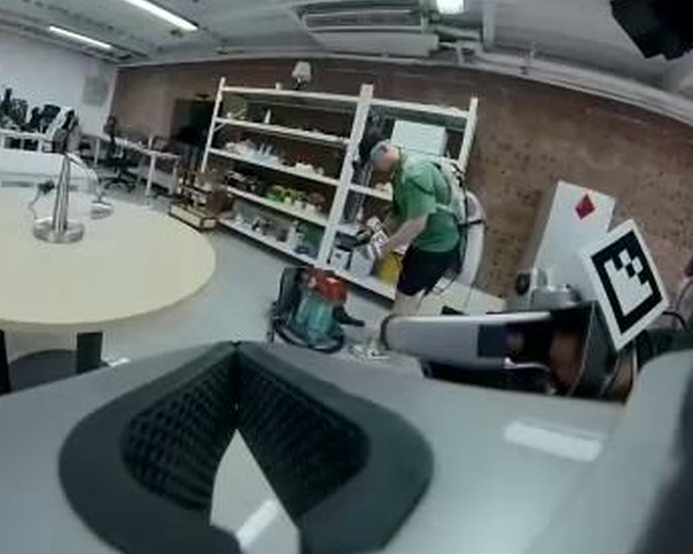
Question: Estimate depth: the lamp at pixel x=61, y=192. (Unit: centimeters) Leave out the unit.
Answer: 56

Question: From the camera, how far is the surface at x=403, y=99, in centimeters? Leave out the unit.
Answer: 328

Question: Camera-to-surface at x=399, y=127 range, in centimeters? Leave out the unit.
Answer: 278

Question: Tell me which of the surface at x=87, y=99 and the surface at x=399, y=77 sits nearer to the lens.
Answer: surface at x=399, y=77

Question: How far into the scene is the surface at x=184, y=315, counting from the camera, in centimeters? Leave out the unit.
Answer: 183

